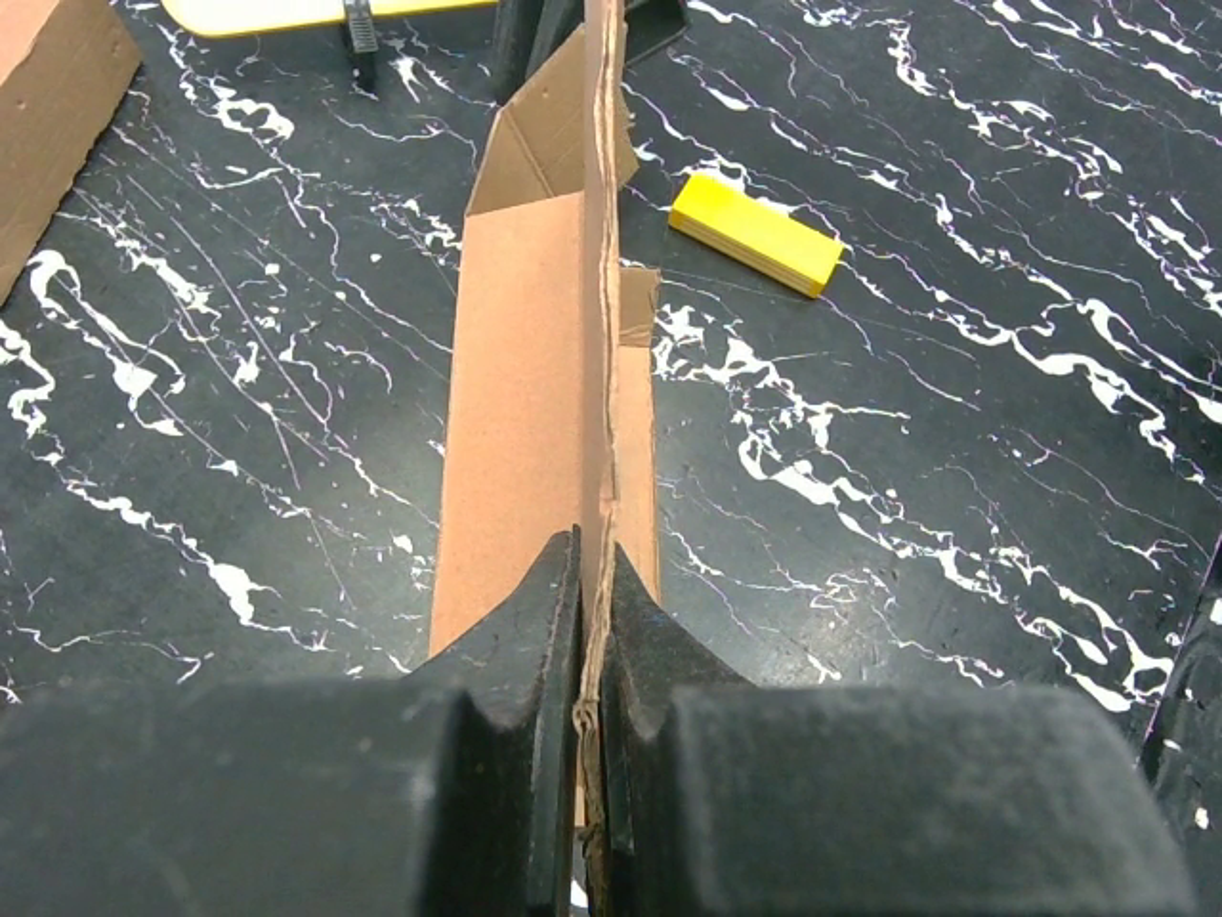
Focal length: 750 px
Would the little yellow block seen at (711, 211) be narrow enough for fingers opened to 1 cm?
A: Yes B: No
B
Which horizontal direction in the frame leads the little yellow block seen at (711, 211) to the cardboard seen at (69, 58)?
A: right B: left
B
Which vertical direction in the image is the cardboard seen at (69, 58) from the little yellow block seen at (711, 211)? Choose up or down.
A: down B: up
B
